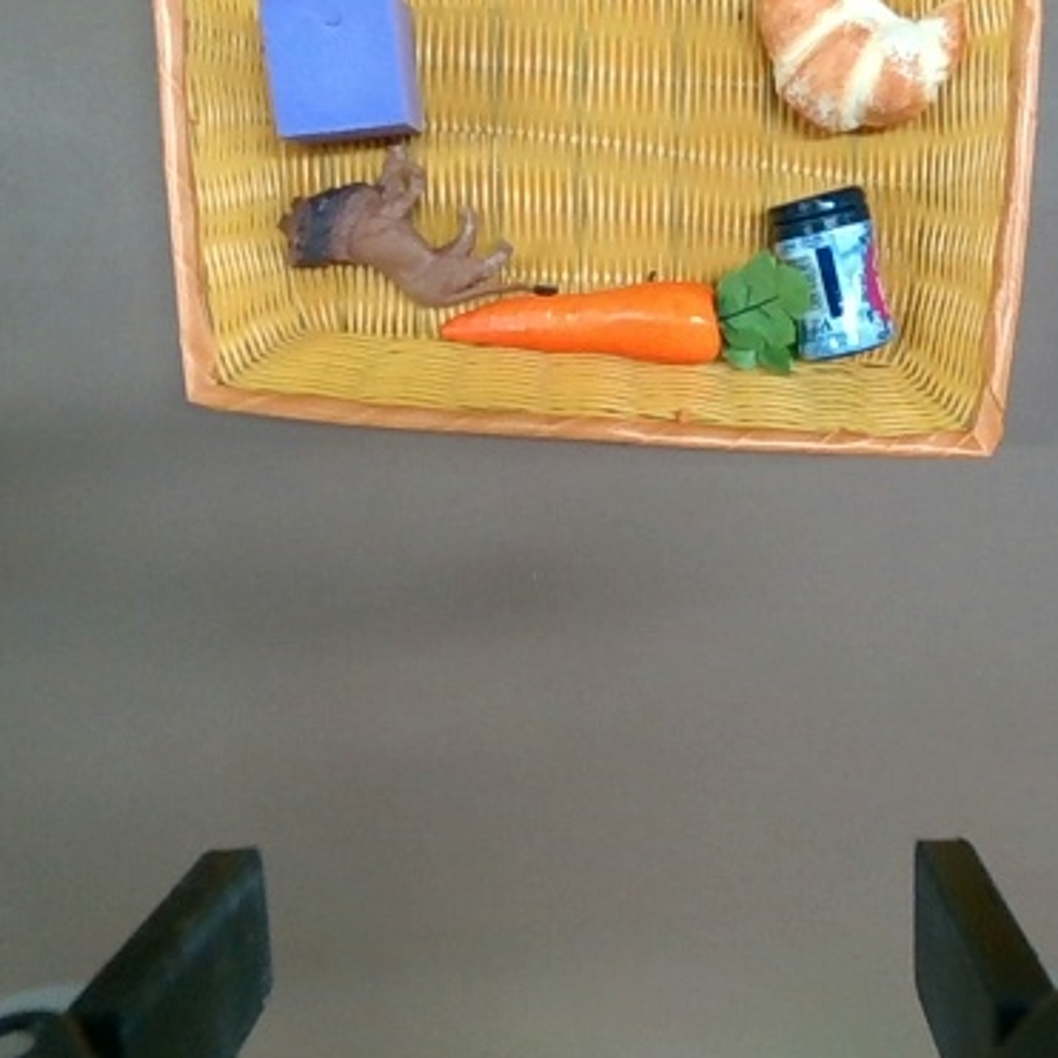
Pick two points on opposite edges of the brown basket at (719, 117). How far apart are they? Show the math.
Actual size: about 39.5 cm
Edge pixels: (162, 84), (1033, 136)
Size in pixels = sqrt((1033 - 162)^2 + (136 - 84)^2) = 873 px
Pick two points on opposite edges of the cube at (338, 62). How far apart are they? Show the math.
Actual size: about 6.4 cm
Edge pixels: (268, 70), (410, 55)
Size in pixels = sqrt((410 - 268)^2 + (70 - 55)^2) = 143 px
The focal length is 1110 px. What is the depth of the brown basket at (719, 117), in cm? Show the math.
Distance = focal length * actual size / size in pixels = 1110 * 39.5 / 873 = 50.2 cm
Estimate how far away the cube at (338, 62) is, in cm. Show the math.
Distance = focal length * actual size / size in pixels = 1110 * 6.4 / 143 = 49.7 cm
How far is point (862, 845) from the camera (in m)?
0.641
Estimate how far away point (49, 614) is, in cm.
60.8
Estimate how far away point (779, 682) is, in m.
0.622
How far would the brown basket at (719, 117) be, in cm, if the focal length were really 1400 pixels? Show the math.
Distance = focal length * actual size / size in pixels = 1400 * 39.5 / 873 = 63.3 cm
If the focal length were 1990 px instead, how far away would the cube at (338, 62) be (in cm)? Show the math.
Distance = focal length * actual size / size in pixels = 1990 * 6.4 / 143 = 89.1 cm
